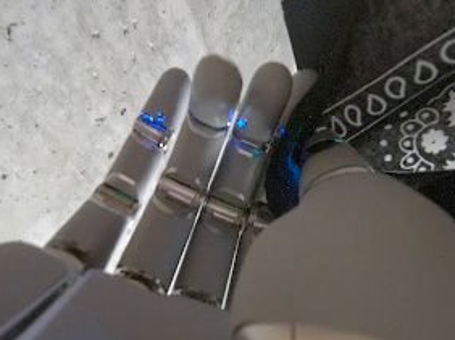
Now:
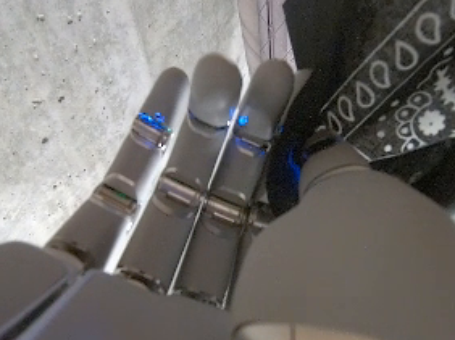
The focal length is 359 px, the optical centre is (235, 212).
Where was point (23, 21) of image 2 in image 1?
[79, 42]
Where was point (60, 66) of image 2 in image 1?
[119, 79]
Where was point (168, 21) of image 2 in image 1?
[229, 6]
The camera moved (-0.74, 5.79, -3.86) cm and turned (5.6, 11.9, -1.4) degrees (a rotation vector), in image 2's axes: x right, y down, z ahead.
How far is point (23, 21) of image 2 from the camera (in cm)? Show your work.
Match in image 1: (79, 42)
Lens distortion: small, but non-square pixels can throw off triangulation
Depth by eye ≈ 40.1 cm
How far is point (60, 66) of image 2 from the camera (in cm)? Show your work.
Match in image 1: (119, 79)
Lens distortion: small, but non-square pixels can throw off triangulation
Depth by eye ≈ 46.5 cm
